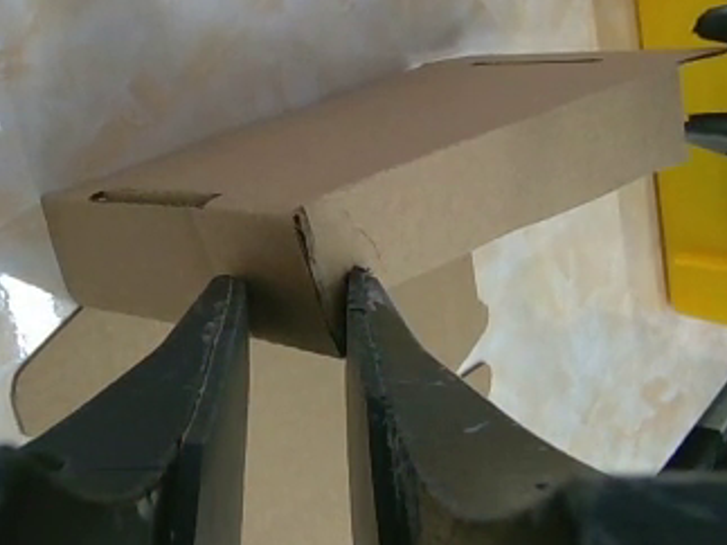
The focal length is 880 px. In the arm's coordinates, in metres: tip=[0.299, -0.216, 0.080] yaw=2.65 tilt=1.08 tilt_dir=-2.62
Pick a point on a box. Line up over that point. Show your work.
Box: at (417, 167)
Spot straight below the gripper: (296, 299)
Offset right in the picture ~ 0.018 m
Offset up in the picture ~ 0.022 m
Picture right, in the arm's axes = (cos(yaw), sin(yaw)) = (cos(2.65), sin(2.65)) = (-0.882, 0.472)
Picture up, in the arm's axes = (-sin(yaw), cos(yaw)) = (-0.472, -0.882)
Move = offset right * picture right + offset up * picture up = 0.018 * (-0.882, 0.472) + 0.022 * (-0.472, -0.882) = (-0.026, -0.011) m
Target = tip + move = (0.299, -0.216) + (-0.026, -0.011) = (0.273, -0.227) m
Distance to move = sqrt((-0.026)**2 + (-0.011)**2) = 0.028 m
Lined up before the move (within 0.02 m)? 0.028 >= 0.02, so no
